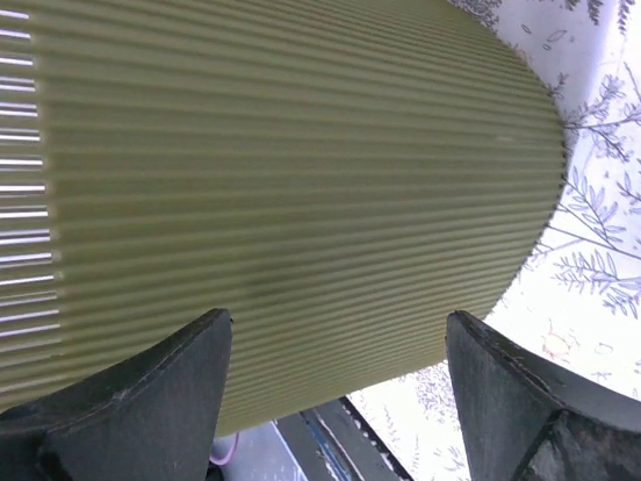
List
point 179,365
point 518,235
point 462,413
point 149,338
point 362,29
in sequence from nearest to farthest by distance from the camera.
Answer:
1. point 179,365
2. point 462,413
3. point 149,338
4. point 362,29
5. point 518,235

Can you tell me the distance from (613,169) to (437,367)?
158 millimetres

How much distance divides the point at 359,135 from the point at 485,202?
0.218 feet

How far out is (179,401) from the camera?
0.100m

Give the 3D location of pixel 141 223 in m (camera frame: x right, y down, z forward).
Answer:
(-0.048, -0.004, 0.136)

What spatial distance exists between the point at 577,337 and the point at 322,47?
16.5cm

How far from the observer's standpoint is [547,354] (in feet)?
0.761

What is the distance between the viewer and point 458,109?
18.4 centimetres

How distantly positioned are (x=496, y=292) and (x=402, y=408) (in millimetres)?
137

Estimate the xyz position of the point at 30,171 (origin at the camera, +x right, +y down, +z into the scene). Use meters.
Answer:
(-0.068, -0.016, 0.121)

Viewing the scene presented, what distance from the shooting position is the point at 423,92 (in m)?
0.178

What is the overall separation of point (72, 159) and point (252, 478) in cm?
62.6

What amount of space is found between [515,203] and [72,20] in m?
0.169

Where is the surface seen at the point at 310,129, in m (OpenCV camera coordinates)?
(-0.003, -0.034, 0.155)

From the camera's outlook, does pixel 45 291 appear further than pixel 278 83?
No

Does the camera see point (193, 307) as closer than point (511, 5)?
Yes

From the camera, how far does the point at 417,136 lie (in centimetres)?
17.5

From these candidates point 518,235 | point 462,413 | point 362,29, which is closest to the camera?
point 462,413

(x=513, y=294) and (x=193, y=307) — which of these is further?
(x=513, y=294)

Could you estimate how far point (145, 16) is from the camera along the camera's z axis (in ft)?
0.423

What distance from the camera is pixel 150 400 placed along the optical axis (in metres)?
0.087

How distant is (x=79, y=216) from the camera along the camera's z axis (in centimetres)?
12.8

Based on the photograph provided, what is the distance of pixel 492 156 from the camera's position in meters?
0.193
